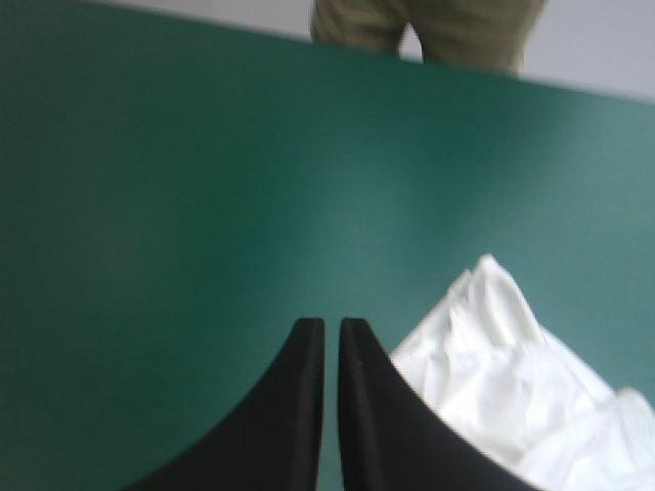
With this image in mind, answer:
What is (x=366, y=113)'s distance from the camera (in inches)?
22.64

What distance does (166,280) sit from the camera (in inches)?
17.80

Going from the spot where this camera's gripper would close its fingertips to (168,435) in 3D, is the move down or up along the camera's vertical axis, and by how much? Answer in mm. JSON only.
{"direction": "down", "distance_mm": 126}

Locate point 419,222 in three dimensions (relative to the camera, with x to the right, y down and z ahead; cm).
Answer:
(9.0, 0.1, 49.0)

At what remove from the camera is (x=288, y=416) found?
77mm

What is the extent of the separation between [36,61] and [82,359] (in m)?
0.408

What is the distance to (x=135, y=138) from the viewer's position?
552mm

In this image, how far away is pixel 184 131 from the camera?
21.98 inches

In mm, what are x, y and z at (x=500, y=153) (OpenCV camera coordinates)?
(186, -72, 539)

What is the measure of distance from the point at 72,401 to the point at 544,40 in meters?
1.685

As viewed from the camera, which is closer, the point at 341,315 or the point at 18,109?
the point at 341,315

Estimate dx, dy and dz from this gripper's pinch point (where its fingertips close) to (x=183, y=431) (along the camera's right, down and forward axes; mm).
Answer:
(-107, 123, 256)

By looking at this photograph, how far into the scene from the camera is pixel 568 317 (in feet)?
1.419

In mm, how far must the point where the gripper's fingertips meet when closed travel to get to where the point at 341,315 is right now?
314

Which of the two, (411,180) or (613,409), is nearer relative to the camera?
(613,409)

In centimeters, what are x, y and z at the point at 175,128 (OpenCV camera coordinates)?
(-16.6, -10.3, 56.1)

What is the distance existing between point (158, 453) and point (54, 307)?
161mm

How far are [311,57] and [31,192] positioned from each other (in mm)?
351

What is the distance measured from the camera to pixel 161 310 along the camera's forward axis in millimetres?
435

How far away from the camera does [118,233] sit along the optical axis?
0.480 m

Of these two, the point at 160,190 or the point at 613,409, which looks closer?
the point at 613,409

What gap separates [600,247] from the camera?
473 millimetres

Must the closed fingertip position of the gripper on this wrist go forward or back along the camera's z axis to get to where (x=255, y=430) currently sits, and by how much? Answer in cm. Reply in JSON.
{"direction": "back", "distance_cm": 4.9}

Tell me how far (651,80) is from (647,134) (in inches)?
46.97

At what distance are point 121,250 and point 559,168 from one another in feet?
1.450
